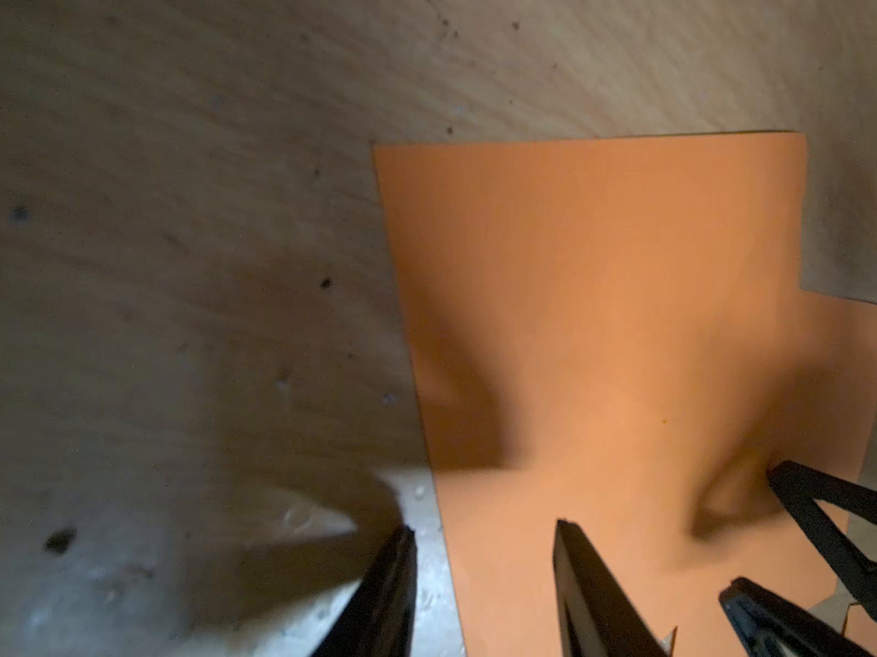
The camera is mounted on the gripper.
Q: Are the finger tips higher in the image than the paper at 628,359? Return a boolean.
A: False
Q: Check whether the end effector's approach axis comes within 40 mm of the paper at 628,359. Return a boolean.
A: False
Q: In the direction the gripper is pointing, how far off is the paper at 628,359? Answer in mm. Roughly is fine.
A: 48
